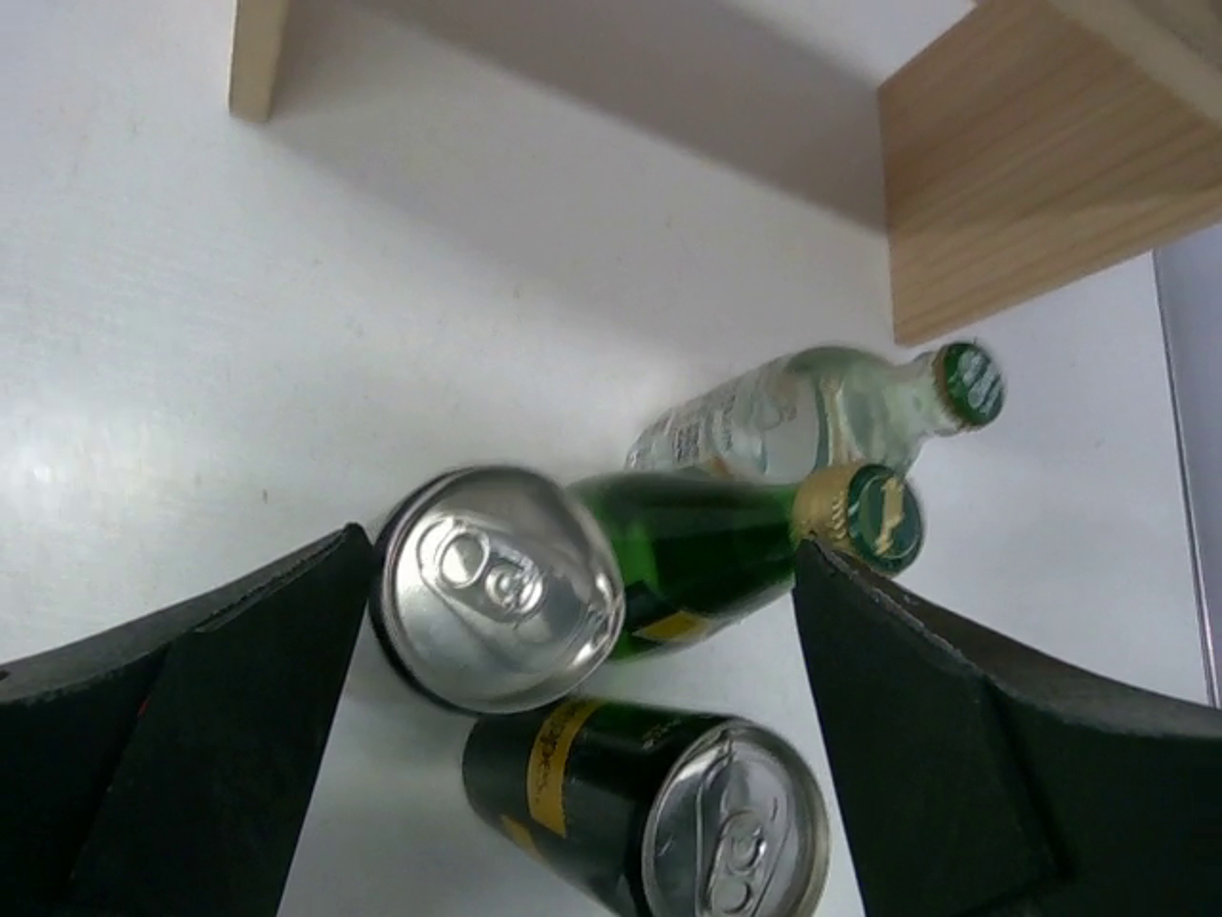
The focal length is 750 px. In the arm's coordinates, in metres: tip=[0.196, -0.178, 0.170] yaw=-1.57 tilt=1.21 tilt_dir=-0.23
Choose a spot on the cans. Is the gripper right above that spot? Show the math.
Cans: at (501, 589)
Going straight down, the gripper lands at: (537, 562)
Error right in the picture ≈ -0.009 m
Error up in the picture ≈ -0.007 m
Picture right, in the arm's axes = (cos(yaw), sin(yaw)) = (cos(-1.57), sin(-1.57)) = (0.001, -1.000)
Picture up, in the arm's axes = (-sin(yaw), cos(yaw)) = (1.000, 0.001)
Move = error right × picture right + error up × picture up = -0.009 × (0.001, -1.000) + (-0.007) × (1.000, 0.001) = (-0.007, 0.009) m
Goal = tip + move = (0.196, -0.178) + (-0.007, 0.009) = (0.189, -0.169) m
Length of the move = √((-0.007)² + 0.009²) = 0.011 m
Lined up (within 0.02 m)? 0.011 < 0.02, so yes
